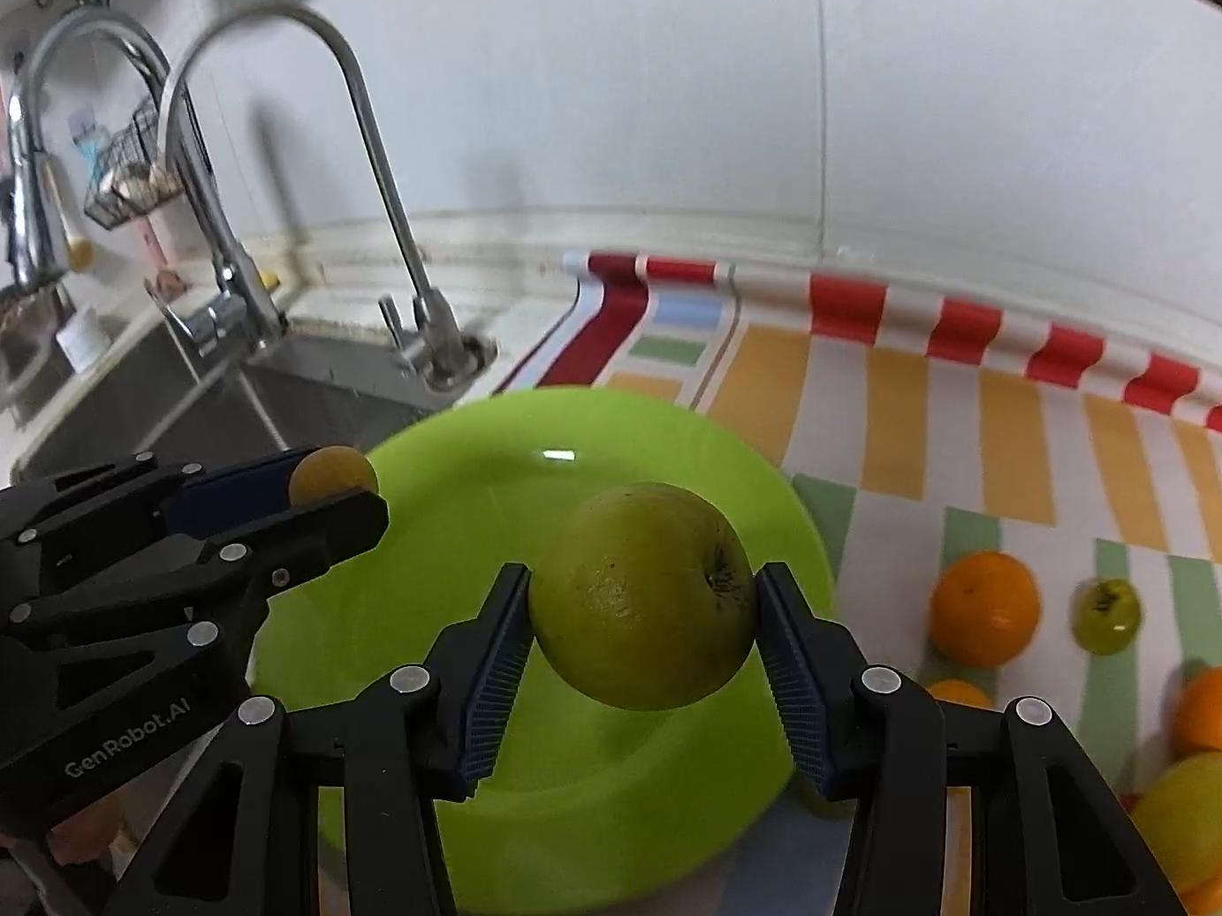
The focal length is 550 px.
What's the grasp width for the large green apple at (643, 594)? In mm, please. 45
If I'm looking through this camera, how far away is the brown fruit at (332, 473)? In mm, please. 143
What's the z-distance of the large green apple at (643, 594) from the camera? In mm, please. 94
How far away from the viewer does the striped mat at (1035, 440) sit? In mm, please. 223
